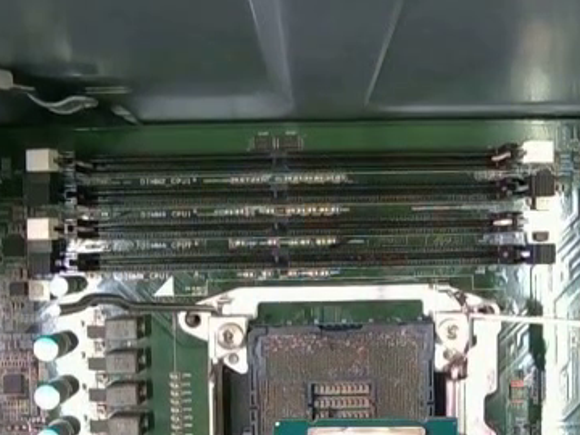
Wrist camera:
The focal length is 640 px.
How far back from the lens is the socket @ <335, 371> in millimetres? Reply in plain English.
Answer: 200 millimeters from the camera.
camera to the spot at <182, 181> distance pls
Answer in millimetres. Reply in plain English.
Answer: It's about 207 millimeters away.
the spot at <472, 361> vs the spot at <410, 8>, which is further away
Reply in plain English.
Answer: The spot at <472, 361> is deeper.
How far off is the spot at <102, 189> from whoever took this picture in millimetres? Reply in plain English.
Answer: Around 206 millimeters.
